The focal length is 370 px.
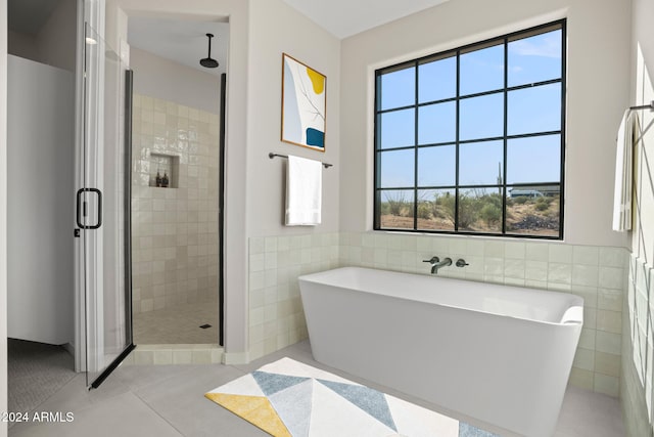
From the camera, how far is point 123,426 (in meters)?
1.81

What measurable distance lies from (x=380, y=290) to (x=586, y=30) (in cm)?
225

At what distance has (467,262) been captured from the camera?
2.78 metres

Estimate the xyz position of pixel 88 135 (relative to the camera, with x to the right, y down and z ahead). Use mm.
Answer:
(-1436, -498, 2213)

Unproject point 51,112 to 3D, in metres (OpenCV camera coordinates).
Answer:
(-1.82, -0.70, 2.43)

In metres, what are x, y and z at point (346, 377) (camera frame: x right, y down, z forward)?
(0.13, 1.06, 2.45)

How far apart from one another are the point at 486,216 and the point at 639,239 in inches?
45.7

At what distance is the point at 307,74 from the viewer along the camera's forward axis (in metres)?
3.11

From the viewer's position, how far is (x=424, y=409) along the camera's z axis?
1.76 m

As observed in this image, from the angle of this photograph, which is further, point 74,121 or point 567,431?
point 74,121

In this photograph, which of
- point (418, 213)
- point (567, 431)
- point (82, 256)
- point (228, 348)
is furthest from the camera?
point (418, 213)

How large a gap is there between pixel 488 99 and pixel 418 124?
584 mm

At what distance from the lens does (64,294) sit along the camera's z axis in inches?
101

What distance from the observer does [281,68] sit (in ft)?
9.40

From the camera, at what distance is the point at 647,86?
1.57 meters

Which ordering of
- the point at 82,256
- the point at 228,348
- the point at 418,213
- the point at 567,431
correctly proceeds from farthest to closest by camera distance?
the point at 418,213 → the point at 228,348 → the point at 82,256 → the point at 567,431

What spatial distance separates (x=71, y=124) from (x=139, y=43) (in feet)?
4.57

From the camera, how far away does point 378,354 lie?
232 cm

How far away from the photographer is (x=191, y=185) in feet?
13.2

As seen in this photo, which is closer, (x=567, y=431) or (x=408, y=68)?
(x=567, y=431)

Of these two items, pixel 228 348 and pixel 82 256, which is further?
pixel 228 348

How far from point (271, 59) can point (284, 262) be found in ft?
5.09

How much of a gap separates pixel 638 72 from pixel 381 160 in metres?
1.89
